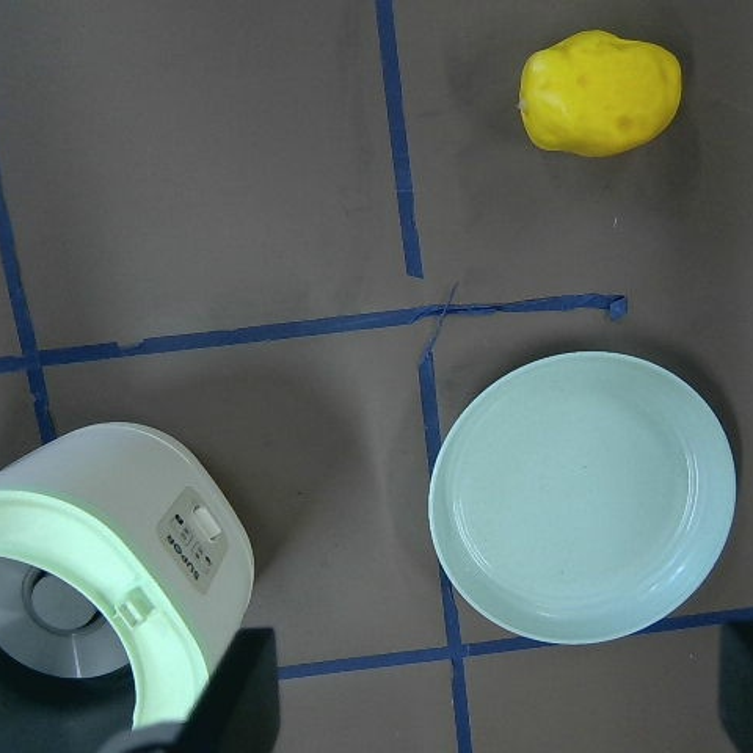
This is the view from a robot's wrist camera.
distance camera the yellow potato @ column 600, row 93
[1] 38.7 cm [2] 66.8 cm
1
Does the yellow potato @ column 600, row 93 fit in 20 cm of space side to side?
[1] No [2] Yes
2
